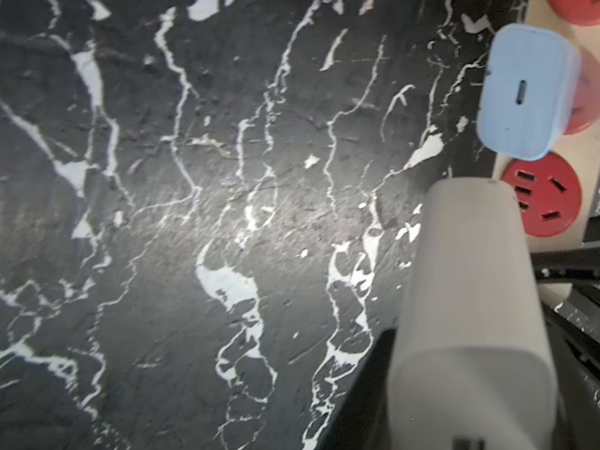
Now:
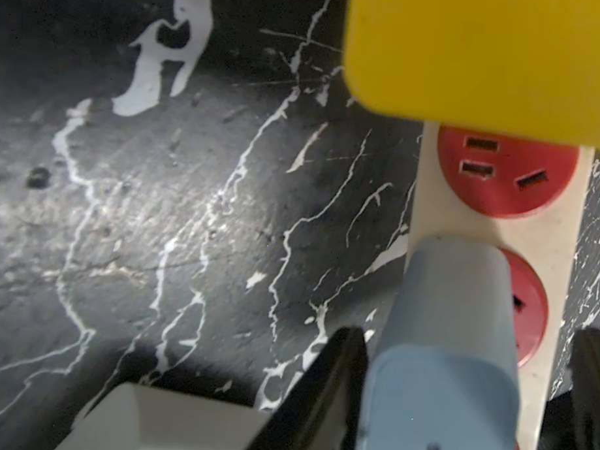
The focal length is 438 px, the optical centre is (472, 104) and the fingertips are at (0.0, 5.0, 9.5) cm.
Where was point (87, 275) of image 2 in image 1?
[190, 143]
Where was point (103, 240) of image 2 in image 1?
[197, 116]
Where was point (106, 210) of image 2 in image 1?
[196, 92]
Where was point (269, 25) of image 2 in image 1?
out of view
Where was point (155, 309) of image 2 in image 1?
[239, 177]
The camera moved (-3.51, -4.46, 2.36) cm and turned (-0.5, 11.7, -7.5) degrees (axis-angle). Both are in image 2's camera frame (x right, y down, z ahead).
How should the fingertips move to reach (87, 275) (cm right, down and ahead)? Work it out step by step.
In image 1: (190, 143)
Lens distortion: small
Corrected for the turn = (190, 143) rotated by (0.5, -11.7, 7.5) degrees = (39, 95)
Disparity in y = 95 - 275 = -180 px
Pixels from centre = 95 - 104 = -9 px
Depth = (focal length * move down - pixels from centre * move ahead) / disparity = (438 * (-4.46) - (-9) * 2.36) / (-180) = (-1953.48 - (-21.24)) / (-180) = -1932.24 / (-180) = 10.7 cm
Right of the camera ~ -9.4 cm
Down from the camera ~ 3.9 cm
From the fingertips = (right, down, depth) - fingertips = (-9.4, 3.9, 10.7) - (0.0, 5.0, 9.5) = (-9.4, -1.1, 1.2) cm
Would closing now pinch that exact spot? no
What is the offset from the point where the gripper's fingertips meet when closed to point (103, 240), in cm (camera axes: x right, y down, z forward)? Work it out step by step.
In image 1: (197, 116)
Lens distortion: small
Corrected for the turn = (197, 116) rotated by (0.5, -11.7, 7.5) degrees = (53, 65)
Disparity in y = 65 - 240 = -175 px
Pixels from centre = 65 - 104 = -39 px
Depth = (focal length * move down - pixels from centre * move ahead) / disparity = (438 * (-4.46) - (-39) * 2.36) / (-175) = (-1953.48 - (-92.04)) / (-175) = -1861.44 / (-175) = 10.6 cm
Right of the camera ~ -8.9 cm
Down from the camera ~ 3.1 cm
From the fingertips = (right, down, depth) - fingertips = (-8.9, 3.1, 10.6) - (0.0, 5.0, 9.5) = (-8.9, -1.9, 1.1) cm
Would closing now pinch that exact spot? no
